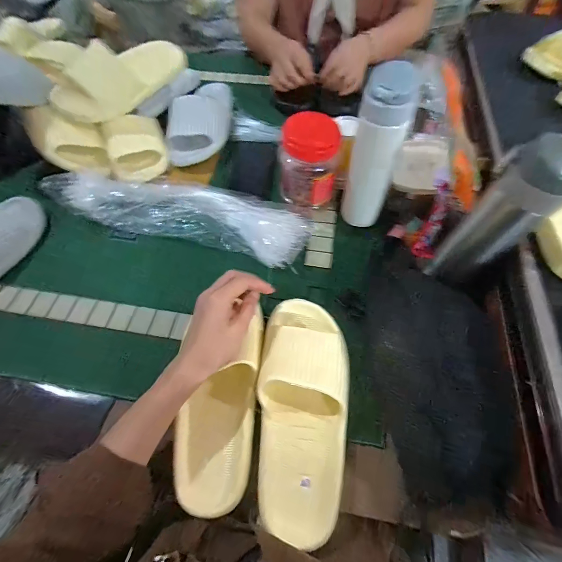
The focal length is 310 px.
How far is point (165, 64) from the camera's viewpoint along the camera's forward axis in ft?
2.081

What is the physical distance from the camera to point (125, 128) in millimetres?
614

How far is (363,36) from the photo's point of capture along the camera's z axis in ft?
2.120

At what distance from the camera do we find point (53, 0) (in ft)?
3.347

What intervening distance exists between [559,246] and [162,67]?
0.740 m

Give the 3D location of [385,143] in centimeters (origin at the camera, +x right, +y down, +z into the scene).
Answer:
(13.5, -17.7, 39.7)

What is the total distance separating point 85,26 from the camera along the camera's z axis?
3.804 ft

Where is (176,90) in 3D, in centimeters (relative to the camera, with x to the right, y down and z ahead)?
(-23.1, -42.1, 68.1)

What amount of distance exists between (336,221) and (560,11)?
1.519 metres

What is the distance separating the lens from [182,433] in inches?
13.67

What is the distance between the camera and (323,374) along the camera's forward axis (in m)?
0.362

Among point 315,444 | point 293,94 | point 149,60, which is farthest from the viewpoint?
point 293,94

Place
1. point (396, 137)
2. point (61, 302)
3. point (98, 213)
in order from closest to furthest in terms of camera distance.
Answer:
point (396, 137), point (61, 302), point (98, 213)

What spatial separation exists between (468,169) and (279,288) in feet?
0.965

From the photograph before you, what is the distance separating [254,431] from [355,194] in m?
0.356

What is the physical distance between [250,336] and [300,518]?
194mm

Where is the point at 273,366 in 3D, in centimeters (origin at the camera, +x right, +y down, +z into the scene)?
(-0.9, 9.9, 35.9)

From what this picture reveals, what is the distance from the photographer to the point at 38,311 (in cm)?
44.9

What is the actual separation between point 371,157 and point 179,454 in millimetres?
435

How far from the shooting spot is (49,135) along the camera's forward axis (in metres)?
0.541

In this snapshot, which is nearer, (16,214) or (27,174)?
(16,214)

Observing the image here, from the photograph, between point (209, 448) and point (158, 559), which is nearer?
point (158, 559)

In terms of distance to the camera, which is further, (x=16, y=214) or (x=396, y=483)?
(x=16, y=214)
